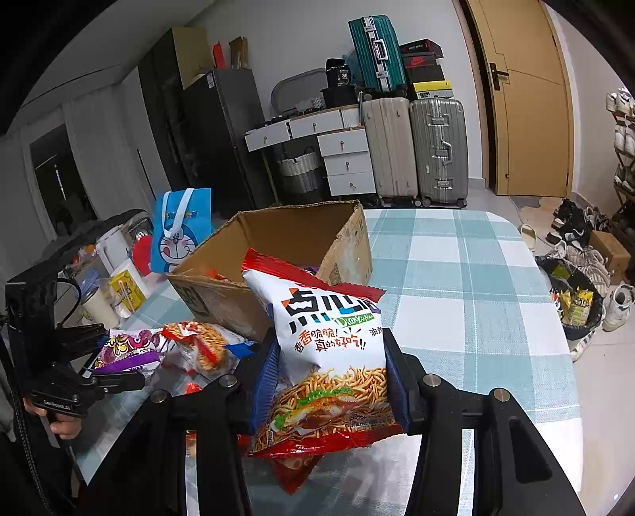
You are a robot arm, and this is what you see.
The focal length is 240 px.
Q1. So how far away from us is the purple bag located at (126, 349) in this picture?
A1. approx. 182 mm

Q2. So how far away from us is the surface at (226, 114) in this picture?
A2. approx. 1755 mm

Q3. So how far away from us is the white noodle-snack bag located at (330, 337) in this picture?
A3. approx. 91 mm

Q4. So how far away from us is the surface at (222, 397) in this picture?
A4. approx. 66 mm

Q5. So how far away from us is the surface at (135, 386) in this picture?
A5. approx. 172 mm

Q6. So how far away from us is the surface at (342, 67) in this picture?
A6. approx. 1347 mm

